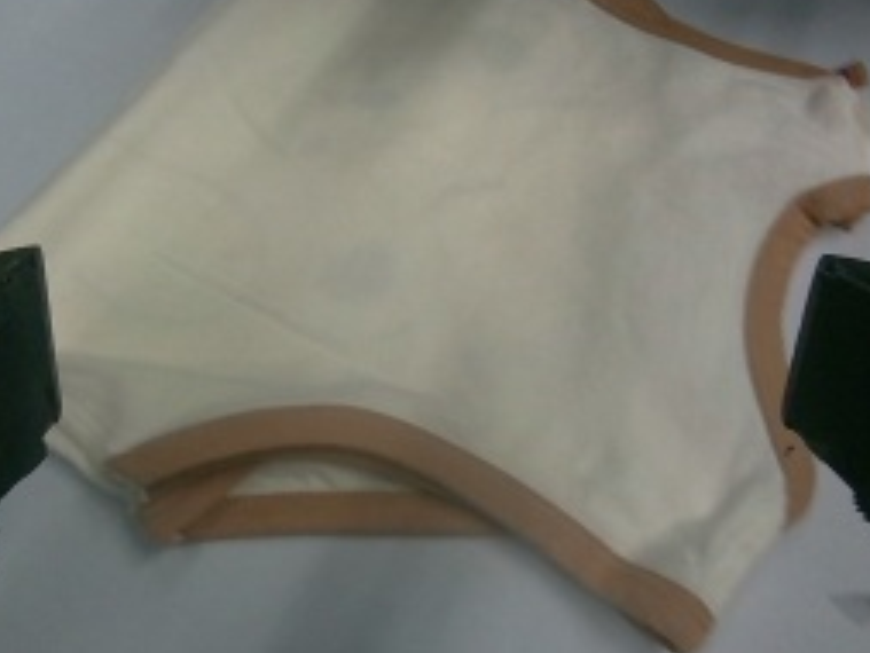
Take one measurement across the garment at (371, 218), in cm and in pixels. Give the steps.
Physical size ≈ 22.9 cm
Edge pixels: (85, 154), (783, 310)
Size in pixels = √((783 - 85)² + (310 - 154)²) = 715 px
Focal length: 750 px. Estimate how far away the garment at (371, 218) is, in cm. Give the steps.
Distance = focal length × physical size / size in pixels = 750 × 22.9 / 715 = 24.0 cm
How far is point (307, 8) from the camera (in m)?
0.293
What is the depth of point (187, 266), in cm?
22.9
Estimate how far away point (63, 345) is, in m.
0.215
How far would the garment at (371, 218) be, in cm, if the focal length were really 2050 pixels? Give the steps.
Distance = focal length × physical size / size in pixels = 2050 × 22.9 / 715 = 65.7 cm
